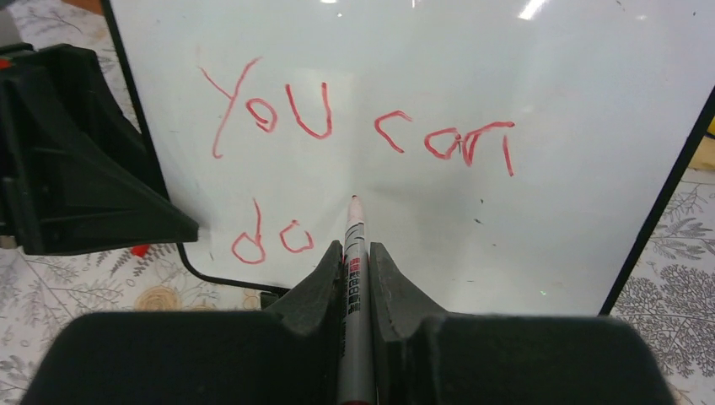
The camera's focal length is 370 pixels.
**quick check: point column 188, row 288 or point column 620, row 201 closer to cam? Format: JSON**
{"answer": "point column 620, row 201"}

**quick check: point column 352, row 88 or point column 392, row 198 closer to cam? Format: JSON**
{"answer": "point column 352, row 88"}

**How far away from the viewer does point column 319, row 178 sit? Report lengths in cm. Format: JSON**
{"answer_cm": 21.9}

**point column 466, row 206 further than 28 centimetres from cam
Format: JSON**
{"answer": false}

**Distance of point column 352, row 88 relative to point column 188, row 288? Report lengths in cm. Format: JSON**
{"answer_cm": 22.3}

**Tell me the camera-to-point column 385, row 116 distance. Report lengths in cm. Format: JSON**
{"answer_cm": 19.3}

